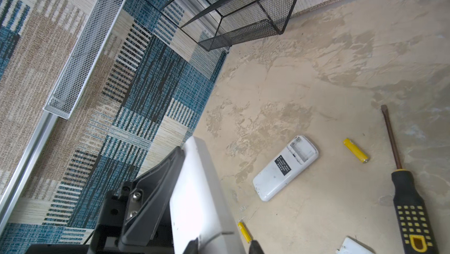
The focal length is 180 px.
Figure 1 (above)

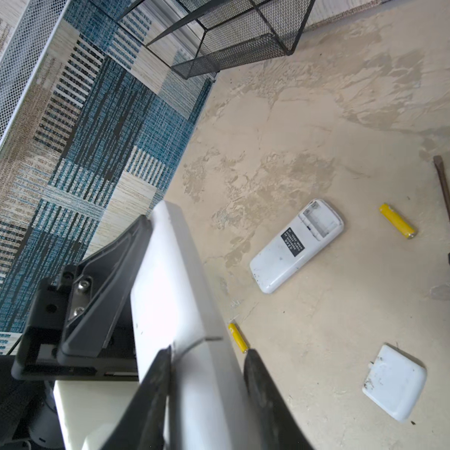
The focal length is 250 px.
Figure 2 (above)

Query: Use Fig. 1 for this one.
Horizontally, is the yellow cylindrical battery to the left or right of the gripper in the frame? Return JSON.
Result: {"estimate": "right"}
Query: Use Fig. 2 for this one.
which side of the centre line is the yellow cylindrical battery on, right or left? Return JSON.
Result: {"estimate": "right"}
